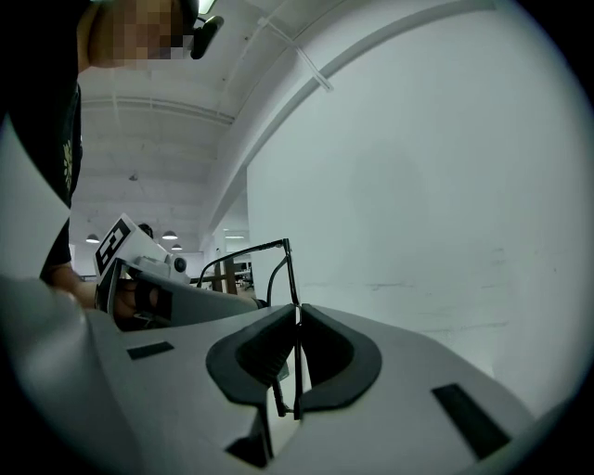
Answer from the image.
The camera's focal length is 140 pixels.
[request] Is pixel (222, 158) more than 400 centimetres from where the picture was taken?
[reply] nope
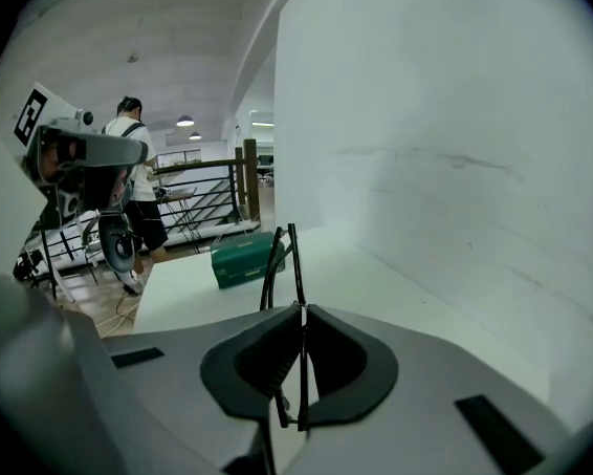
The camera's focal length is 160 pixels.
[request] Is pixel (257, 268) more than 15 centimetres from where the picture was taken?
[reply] yep
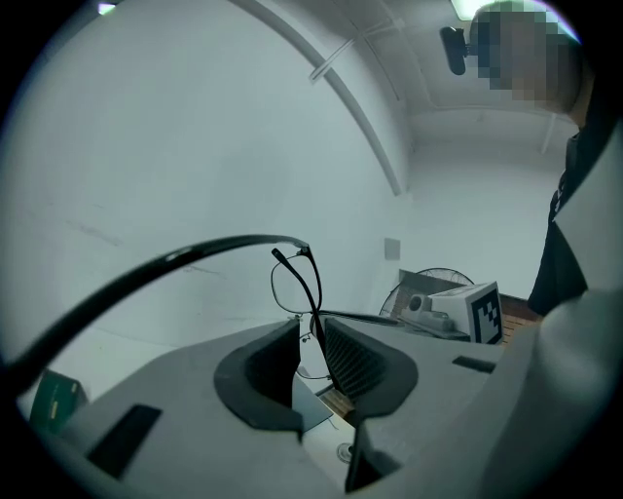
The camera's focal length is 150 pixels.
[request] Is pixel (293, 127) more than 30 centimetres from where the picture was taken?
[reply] yep
